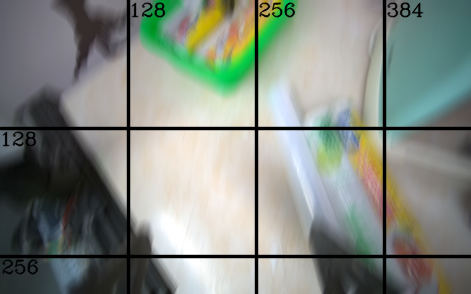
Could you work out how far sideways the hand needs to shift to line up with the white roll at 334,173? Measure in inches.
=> 5.9 in right.
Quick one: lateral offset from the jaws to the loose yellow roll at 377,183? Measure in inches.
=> 8.1 in right.
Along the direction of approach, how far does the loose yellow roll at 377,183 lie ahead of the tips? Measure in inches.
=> 4.8 in.
